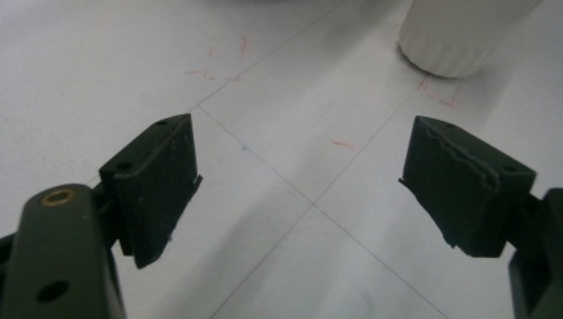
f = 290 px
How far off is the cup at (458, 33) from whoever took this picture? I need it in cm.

16.7cm.

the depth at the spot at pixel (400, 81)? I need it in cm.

19.8cm.

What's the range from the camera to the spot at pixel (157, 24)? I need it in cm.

21.1cm.

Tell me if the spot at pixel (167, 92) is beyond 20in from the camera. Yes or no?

No.

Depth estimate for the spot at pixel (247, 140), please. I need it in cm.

16.7cm.

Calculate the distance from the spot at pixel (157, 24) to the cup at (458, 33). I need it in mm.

202mm.

